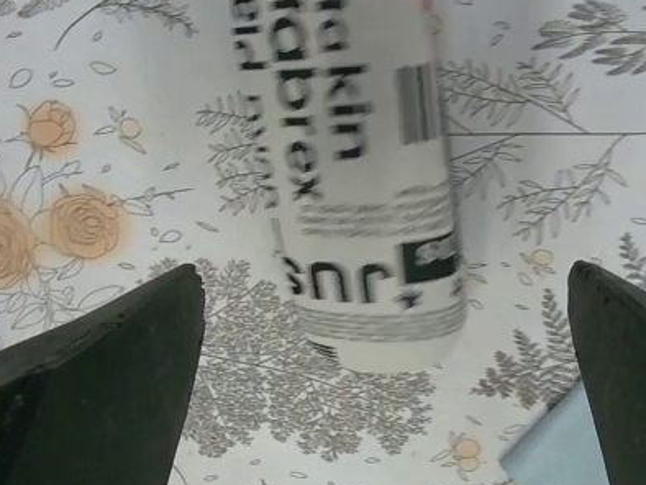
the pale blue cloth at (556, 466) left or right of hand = Right.
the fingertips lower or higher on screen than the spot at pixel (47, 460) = Higher.
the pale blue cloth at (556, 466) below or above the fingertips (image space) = Below.
